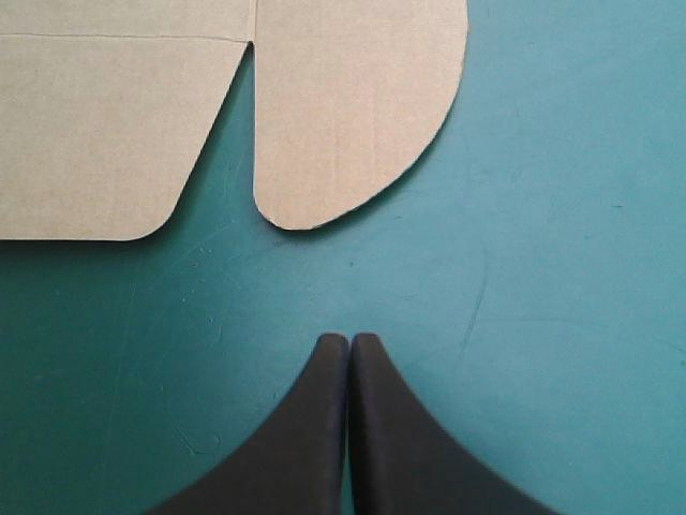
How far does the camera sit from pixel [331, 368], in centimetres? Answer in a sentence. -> Pixel [331, 368] has a depth from the camera of 9.9 cm.
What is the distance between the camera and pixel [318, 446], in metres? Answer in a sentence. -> The distance between the lens and pixel [318, 446] is 0.075 m.
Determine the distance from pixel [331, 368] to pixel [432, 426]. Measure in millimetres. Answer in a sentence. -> Taking depth into account, pixel [331, 368] and pixel [432, 426] are 24 mm apart.
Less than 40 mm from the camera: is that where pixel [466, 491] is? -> nope
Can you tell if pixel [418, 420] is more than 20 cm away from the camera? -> nope
